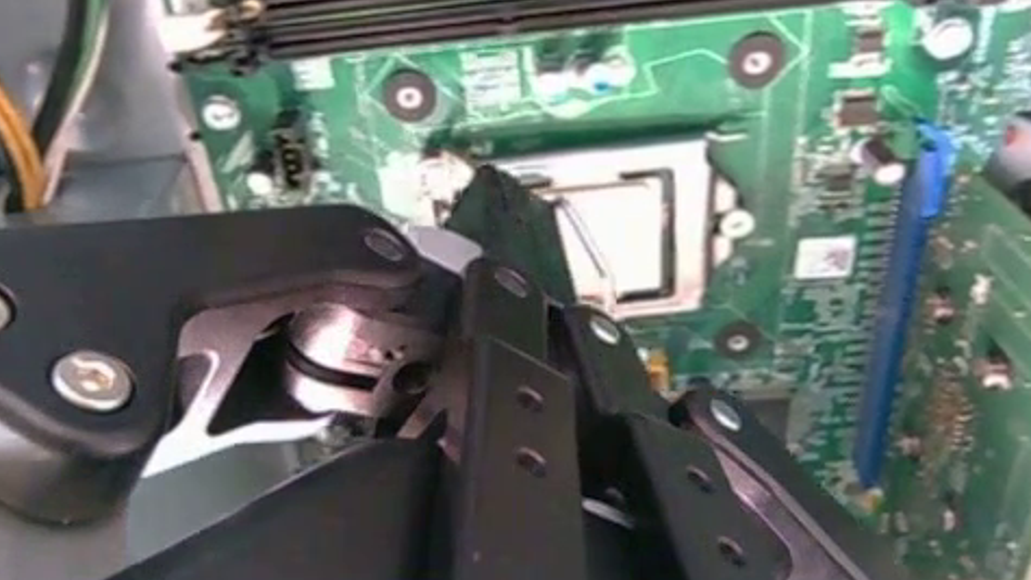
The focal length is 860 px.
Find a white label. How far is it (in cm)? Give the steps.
Position in the image: (821, 255)
Edges: (797, 258), (854, 258)
Apparent size = 854 - 797 = 57 px
Real size ~ 1.4 cm
Depth = focal length * real size / apparent size = 860 * 1.4 / 57 = 21.1 cm
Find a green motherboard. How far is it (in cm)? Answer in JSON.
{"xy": [793, 103], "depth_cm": 18.9}
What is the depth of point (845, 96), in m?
0.187
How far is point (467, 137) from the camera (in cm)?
19.8
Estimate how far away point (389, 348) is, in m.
0.115
